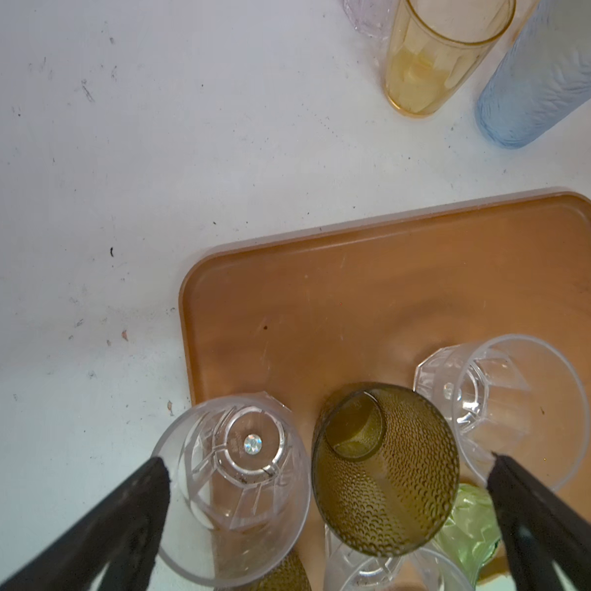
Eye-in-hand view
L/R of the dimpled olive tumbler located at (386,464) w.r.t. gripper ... right
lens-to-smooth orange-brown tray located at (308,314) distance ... 272 millimetres
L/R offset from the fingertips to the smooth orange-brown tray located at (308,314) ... left 14 millimetres
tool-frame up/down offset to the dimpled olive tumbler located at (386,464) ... down 121 millimetres
